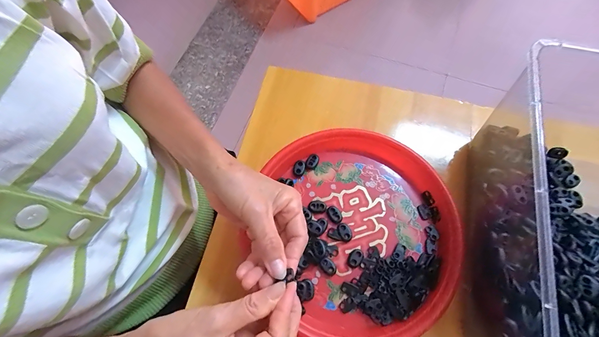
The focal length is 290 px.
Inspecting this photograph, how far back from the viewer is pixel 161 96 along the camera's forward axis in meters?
0.330

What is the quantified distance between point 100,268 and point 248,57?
95.1 centimetres

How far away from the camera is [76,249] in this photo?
24.4 centimetres

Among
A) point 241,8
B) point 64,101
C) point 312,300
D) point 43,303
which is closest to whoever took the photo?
point 64,101

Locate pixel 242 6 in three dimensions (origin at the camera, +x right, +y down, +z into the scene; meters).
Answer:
(-0.240, -0.684, 1.211)

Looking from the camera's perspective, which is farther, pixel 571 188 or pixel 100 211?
pixel 571 188

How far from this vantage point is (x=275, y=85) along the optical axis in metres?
0.451

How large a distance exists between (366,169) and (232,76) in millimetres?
809

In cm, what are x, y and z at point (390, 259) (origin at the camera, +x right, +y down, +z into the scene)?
(10.2, 10.2, 32.0)

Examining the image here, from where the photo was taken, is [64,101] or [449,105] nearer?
[64,101]

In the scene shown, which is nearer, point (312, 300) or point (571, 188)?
point (312, 300)

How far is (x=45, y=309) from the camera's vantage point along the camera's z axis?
0.704 ft

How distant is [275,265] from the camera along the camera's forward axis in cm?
24.8

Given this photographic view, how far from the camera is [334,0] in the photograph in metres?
1.164

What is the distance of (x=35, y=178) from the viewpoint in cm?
19.1

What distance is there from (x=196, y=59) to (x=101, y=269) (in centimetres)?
97.8

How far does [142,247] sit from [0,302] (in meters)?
0.131

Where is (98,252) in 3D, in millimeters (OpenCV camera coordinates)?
(-185, 78, 264)

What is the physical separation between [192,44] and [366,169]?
3.368ft

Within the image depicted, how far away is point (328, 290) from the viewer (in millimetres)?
315

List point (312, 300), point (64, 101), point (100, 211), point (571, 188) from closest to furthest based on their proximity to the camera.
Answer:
point (64, 101) → point (100, 211) → point (312, 300) → point (571, 188)

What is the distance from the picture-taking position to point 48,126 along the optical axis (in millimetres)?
184

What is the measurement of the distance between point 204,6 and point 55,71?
2407mm
